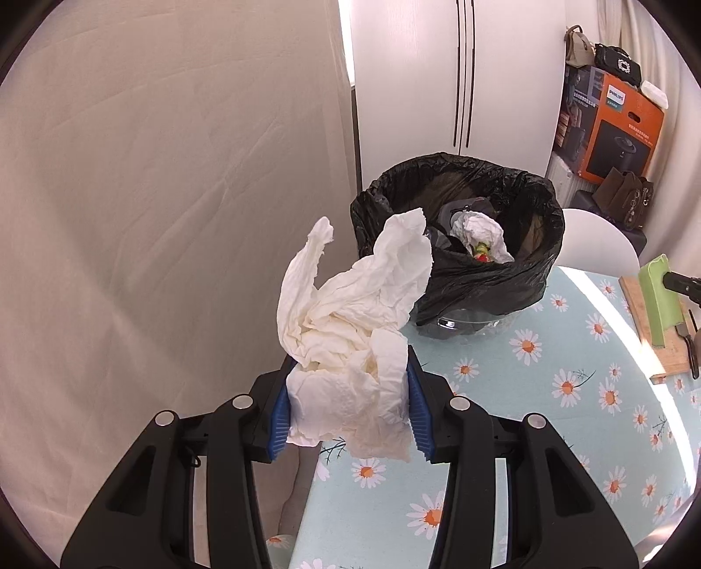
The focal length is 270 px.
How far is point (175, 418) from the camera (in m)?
0.06
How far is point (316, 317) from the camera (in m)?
0.10
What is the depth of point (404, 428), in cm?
9.1
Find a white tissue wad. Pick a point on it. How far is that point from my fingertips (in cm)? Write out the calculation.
Where the fingertips would meet: at (349, 355), depth ≈ 13.1 cm
White tissue wad: at (346, 386), depth ≈ 8.7 cm
Ahead = object depth - fingertip depth = 8.7 - 13.1 = -4.4 cm
Right of the fingertips ≈ -0.1 cm
Down from the fingertips ≈ 0.0 cm
Total distance = √(ahead² + right² + down²) = √((-4.4)² + (-0.1)² + 0.0²) = 4.4 cm
